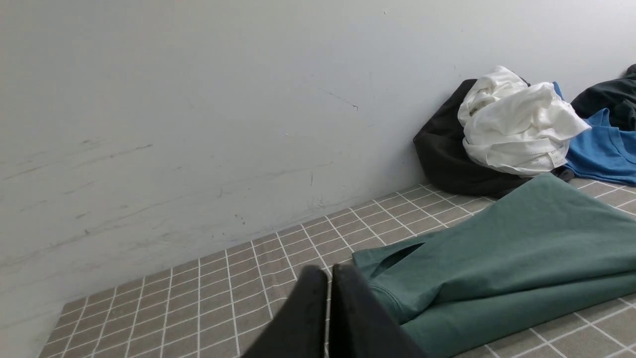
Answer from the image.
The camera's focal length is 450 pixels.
<question>Tell me the distance from the viewpoint to the spot at (590, 329).</question>
<answer>Close to 42.4 cm.</answer>
<question>distance from camera to the spot at (536, 120)?</question>
<answer>That's 70.7 cm.</answer>
<question>What's the distance from my viewpoint to the spot at (394, 172)?</question>
<answer>Roughly 81.0 cm.</answer>
<question>Depth to the spot at (130, 194), please.</question>
<answer>Maybe 67.4 cm.</answer>
